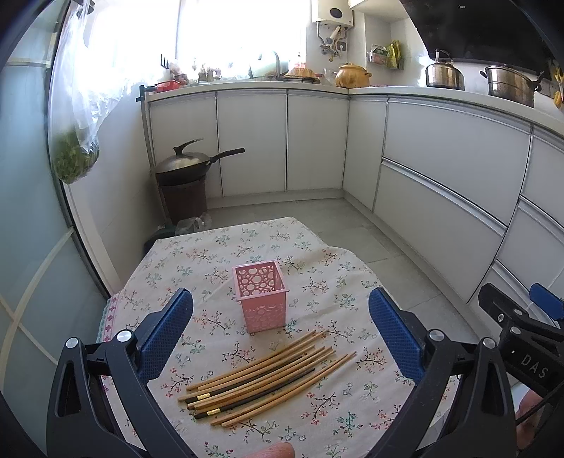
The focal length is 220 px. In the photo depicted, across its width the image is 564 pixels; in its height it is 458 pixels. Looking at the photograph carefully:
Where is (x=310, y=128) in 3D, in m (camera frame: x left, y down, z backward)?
(-0.169, -0.613, -1.205)

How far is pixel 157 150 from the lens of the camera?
1050 millimetres

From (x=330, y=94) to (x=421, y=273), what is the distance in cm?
111.0

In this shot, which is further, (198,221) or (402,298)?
(198,221)

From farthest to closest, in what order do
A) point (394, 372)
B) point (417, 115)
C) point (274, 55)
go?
1. point (274, 55)
2. point (417, 115)
3. point (394, 372)

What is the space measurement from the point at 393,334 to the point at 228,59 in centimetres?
193.9

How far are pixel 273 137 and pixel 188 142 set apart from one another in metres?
0.496

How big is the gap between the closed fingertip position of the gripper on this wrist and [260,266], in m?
0.235

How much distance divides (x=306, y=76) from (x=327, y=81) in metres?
0.303

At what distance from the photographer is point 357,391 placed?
246 millimetres

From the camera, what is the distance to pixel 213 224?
1198mm

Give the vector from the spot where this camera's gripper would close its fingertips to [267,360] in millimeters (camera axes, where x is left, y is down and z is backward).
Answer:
(24, 172, -171)

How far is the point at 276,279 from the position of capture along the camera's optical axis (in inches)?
14.20

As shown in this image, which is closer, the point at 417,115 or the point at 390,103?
the point at 417,115

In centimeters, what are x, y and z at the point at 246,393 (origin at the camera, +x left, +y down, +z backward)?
(5.2, 23.7, -24.8)

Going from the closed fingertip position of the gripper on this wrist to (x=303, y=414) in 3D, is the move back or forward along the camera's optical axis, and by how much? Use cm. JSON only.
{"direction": "forward", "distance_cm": 9.1}

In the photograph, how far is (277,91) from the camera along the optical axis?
1.051m

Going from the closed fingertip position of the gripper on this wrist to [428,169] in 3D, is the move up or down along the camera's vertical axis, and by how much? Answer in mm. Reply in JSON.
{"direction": "up", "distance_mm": 276}

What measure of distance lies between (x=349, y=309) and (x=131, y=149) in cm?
105.0

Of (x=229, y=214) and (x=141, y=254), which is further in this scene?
(x=229, y=214)

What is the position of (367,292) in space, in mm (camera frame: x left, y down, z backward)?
(-182, 133, -425)

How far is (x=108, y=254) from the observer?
574mm

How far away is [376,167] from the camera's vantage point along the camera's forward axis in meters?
1.048

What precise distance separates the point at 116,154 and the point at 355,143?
1258 millimetres

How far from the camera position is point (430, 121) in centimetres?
61.8

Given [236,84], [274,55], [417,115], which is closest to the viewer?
[417,115]

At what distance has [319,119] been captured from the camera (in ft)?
3.885
